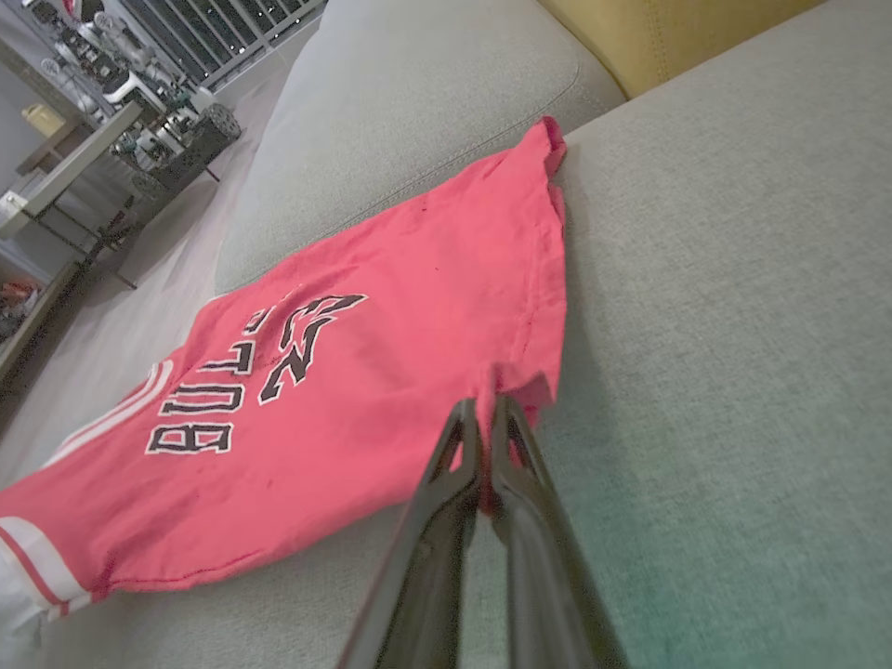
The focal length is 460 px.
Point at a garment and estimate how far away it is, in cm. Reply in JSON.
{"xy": [269, 439], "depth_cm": 25.1}
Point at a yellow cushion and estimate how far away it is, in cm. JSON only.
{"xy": [649, 38], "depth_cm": 41.8}
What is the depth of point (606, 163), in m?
0.28
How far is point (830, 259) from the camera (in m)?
0.18
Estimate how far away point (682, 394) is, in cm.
17.5
